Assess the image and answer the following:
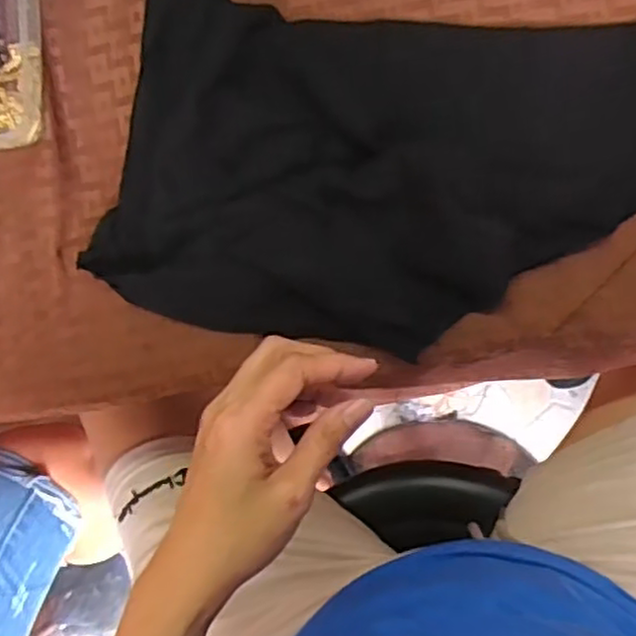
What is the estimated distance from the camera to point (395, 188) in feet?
1.331

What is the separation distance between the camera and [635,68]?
418 mm

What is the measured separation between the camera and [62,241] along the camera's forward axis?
45.3 centimetres

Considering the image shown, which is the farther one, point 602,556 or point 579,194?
point 602,556

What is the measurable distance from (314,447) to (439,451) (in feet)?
2.398

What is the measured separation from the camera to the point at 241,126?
0.444 metres

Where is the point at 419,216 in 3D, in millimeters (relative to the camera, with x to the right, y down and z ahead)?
(59, -58, 405)

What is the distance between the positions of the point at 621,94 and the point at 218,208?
0.250 meters

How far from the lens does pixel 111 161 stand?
1.556ft

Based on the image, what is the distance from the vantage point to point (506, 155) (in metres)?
0.420

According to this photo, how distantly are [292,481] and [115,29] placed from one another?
33.6cm

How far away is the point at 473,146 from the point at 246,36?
0.165m

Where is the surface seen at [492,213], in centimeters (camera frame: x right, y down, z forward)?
(10.5, -6.1, 41.7)

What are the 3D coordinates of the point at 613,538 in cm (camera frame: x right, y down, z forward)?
(21.0, 15.7, 47.7)

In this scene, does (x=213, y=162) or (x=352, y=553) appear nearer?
(x=213, y=162)

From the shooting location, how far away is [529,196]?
0.420m

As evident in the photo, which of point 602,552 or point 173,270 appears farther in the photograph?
point 602,552

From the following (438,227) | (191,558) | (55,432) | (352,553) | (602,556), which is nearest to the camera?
(191,558)

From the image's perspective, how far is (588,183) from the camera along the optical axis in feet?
1.379

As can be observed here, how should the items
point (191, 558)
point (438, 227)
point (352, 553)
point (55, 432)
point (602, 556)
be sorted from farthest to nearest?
1. point (55, 432)
2. point (352, 553)
3. point (602, 556)
4. point (438, 227)
5. point (191, 558)

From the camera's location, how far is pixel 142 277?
0.429m

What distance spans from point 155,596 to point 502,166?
30.6 cm

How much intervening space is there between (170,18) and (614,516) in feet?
1.485
